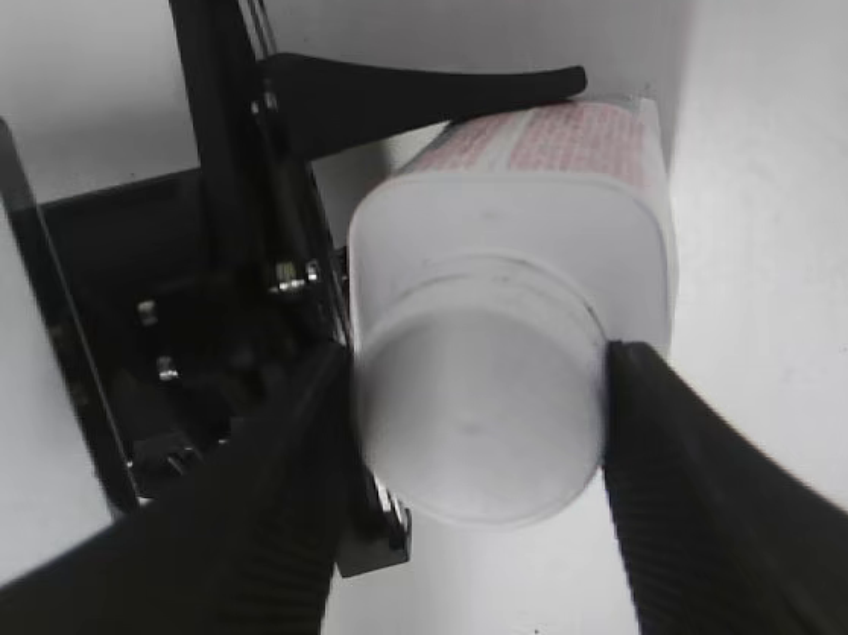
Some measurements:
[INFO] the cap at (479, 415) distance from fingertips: 1.6cm
